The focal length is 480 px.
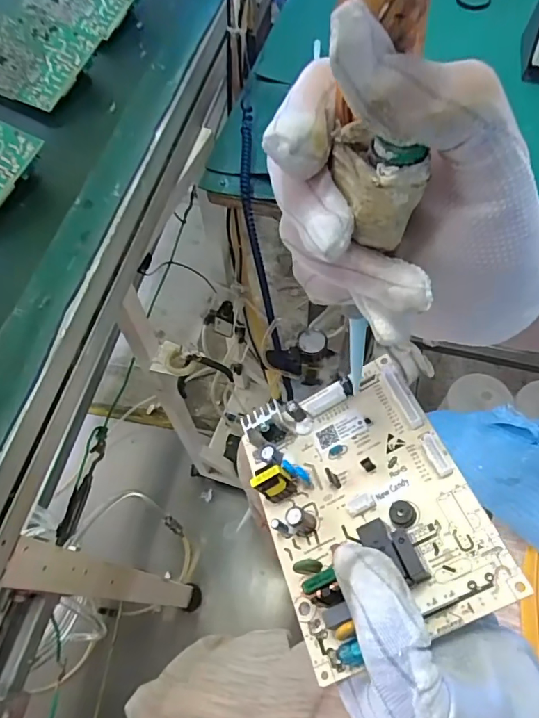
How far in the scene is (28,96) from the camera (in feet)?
1.766

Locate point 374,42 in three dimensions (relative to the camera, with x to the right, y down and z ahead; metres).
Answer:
(0.028, -0.082, 0.132)

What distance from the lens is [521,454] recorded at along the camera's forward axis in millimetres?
390

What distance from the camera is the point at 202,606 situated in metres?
0.975

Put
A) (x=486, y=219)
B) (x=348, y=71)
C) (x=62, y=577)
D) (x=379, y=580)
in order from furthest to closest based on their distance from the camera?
(x=62, y=577) > (x=379, y=580) > (x=486, y=219) > (x=348, y=71)

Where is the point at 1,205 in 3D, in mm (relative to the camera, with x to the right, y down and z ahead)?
(-246, -139, 470)

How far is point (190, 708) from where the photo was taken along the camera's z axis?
1.361 feet

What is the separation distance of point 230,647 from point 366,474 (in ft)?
1.186

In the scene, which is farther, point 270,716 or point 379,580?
point 270,716

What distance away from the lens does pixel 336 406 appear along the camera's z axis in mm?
268

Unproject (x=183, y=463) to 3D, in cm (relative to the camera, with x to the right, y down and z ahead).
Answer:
(-20.2, 25.2, 112.9)

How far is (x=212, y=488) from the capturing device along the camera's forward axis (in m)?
1.101

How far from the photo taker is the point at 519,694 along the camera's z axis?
0.170 metres

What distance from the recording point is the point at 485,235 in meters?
0.163

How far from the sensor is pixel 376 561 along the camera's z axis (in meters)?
0.186

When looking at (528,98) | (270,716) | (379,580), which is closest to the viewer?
(379,580)

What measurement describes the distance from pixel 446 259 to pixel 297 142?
6.6 centimetres

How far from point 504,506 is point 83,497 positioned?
1.648 ft

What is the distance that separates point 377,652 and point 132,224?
43.2cm

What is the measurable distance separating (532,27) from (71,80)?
521 mm

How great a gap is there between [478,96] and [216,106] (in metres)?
0.614

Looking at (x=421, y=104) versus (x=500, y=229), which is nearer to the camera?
(x=421, y=104)

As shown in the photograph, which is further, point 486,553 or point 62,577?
point 62,577
